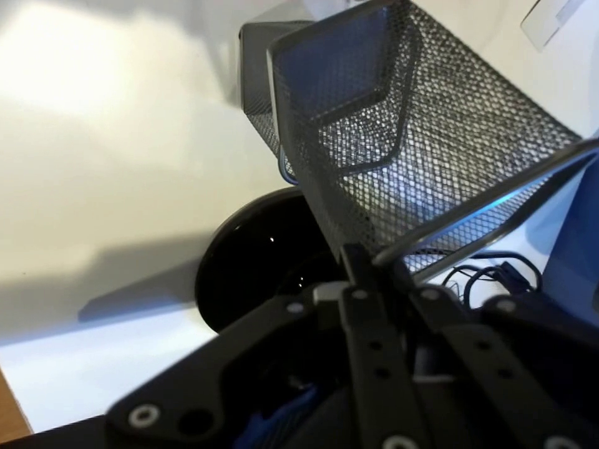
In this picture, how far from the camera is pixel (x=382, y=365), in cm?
That's 9.1 cm.
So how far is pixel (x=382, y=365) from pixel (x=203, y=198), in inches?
Roughly 13.4 in.
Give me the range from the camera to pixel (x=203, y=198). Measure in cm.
Its depth is about 41.1 cm.
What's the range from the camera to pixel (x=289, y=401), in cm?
11.9 cm, roughly.
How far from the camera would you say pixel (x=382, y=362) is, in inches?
Approximately 3.6 in.
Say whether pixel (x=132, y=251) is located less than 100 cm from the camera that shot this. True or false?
true
